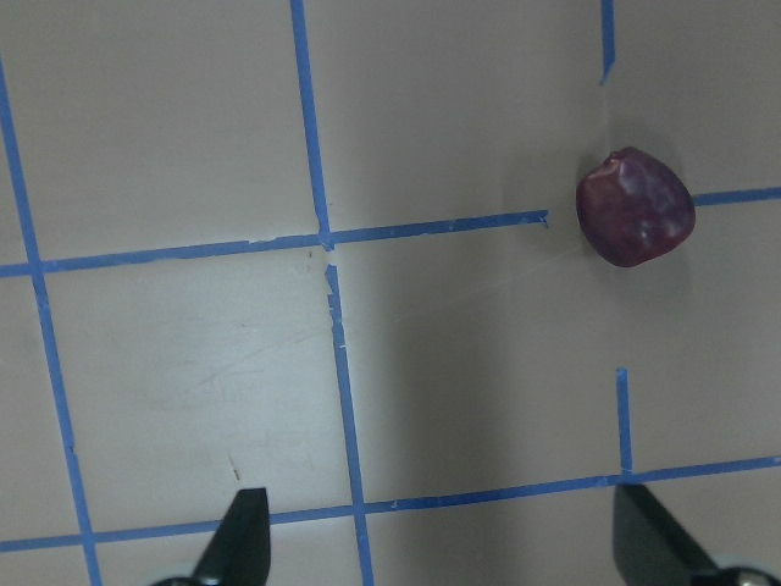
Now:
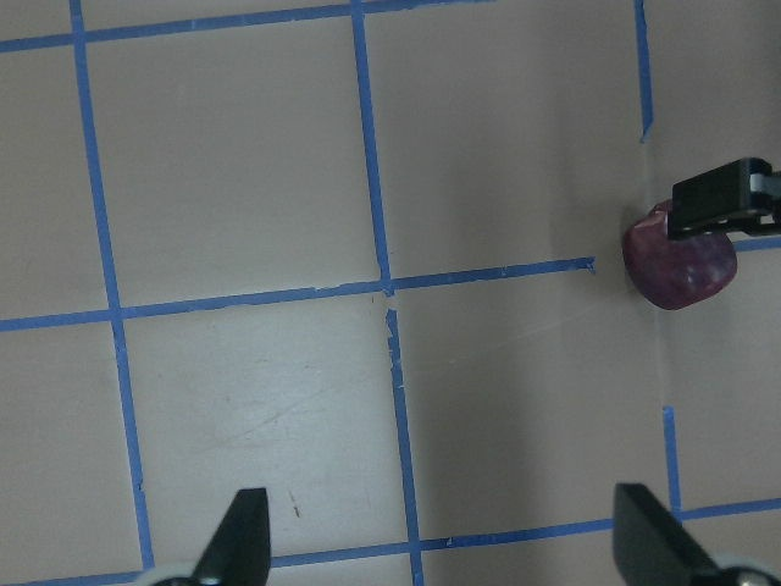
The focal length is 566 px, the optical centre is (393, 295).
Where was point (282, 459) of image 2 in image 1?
[219, 421]
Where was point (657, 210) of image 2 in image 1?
[612, 159]
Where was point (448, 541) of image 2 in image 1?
[393, 504]
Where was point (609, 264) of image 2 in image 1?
[563, 217]
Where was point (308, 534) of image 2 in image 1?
hidden
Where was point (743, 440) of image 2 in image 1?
[698, 401]
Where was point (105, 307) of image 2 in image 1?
[24, 260]
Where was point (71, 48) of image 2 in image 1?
out of view
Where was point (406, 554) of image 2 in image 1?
[351, 517]
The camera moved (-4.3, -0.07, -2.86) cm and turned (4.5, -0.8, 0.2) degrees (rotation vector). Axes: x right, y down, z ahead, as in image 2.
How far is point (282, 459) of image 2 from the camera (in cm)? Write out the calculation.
In image 1: (219, 421)
Lens distortion: small
Corrected for the turn = (219, 421) rotated by (-4.5, 0.8, -0.2) degrees = (225, 469)
Parallax in x = 225 − 282 = -57 px
Pixels from centre = 225 − 393 = -168 px
Depth = (focal length × move right − pixels from centre × move ahead) ÷ parallax = (566 × (-4.3) − (-168) × (-2.86)) ÷ (-57) = (-2433.8 − 480.48) ÷ (-57) = -2914.28 ÷ (-57) = 51.1 cm
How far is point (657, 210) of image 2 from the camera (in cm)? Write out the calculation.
In image 1: (612, 159)
Lens distortion: small
Corrected for the turn = (612, 159) rotated by (-4.5, 0.8, -0.2) degrees = (617, 204)
Parallax in x = 617 − 657 = -40 px
Pixels from centre = 617 − 393 = 224 px
Depth = (focal length × move right − pixels from centre × move ahead) ÷ parallax = (566 × (-4.3) − 224 × (-2.86)) ÷ (-40) = (-2433.8 − (-640.64)) ÷ (-40) = -1793.16 ÷ (-40) = 44.8 cm
